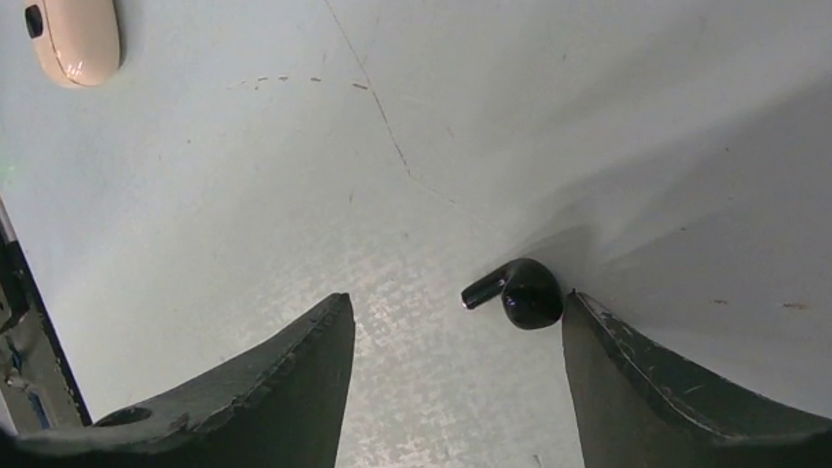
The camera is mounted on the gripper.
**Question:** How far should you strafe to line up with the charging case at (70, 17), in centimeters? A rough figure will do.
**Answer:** 15 to the left

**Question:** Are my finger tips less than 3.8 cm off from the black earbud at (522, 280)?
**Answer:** yes

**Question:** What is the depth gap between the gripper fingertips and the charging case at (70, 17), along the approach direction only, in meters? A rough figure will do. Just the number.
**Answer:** 0.13

